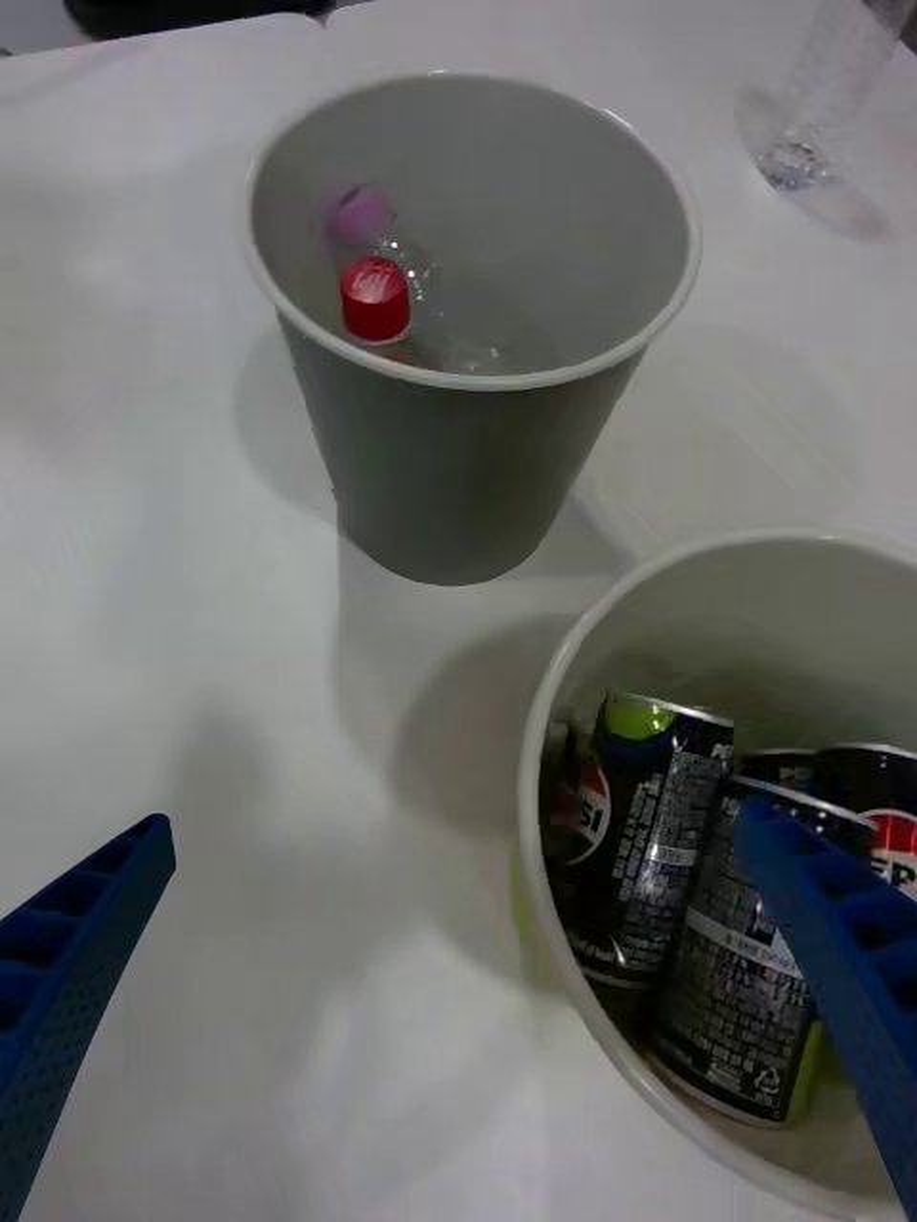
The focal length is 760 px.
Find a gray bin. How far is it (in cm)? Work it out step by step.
Pixel: (461, 497)
Opposite edges: (418, 75), (560, 507)
Span in pixels = sqrt((560 - 418)^2 + (507 - 75)^2) = 455 px
Actual span: about 23.6 cm
Distance = focal length * actual span / span in pixels = 760 * 23.6 / 455 = 39.4 cm
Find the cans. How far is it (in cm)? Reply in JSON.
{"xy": [660, 821], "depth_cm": 27.0}
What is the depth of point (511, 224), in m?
0.43
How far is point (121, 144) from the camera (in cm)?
66.7
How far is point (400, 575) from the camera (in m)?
0.51
